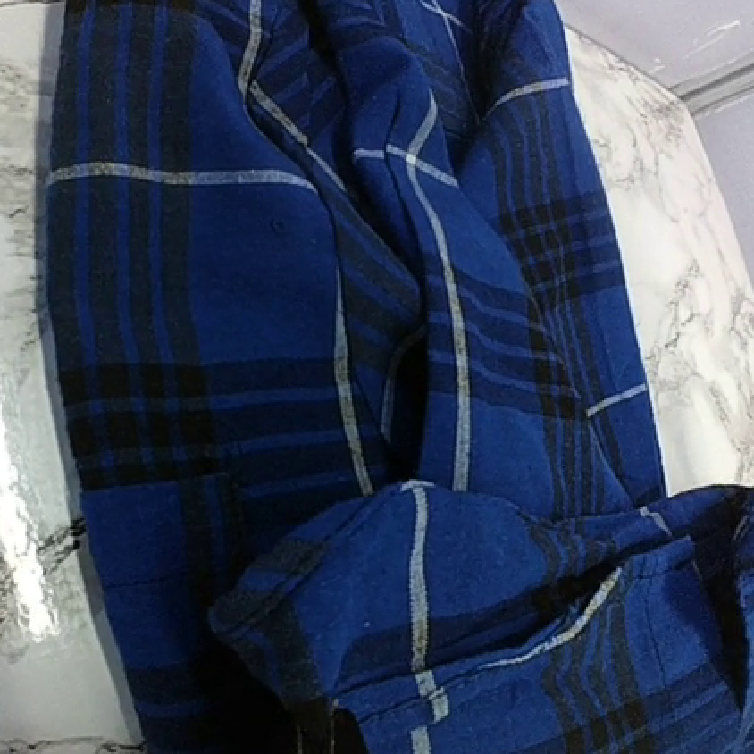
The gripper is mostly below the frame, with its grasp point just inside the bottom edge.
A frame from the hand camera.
Which direction and how far sideways to align the fingertips with the plaid cloth near (338, 284) in cm?
-> Right 0.5 centimetres
Forward distance along the gripper's axis, fingertips to the plaid cloth near (338, 284)?
A: 7.6 centimetres
B: 3.8 centimetres
C: 1.9 centimetres
-> A
image from the wrist: is it up or down to get on the plaid cloth near (338, 284)
A: up
B: down
-> A
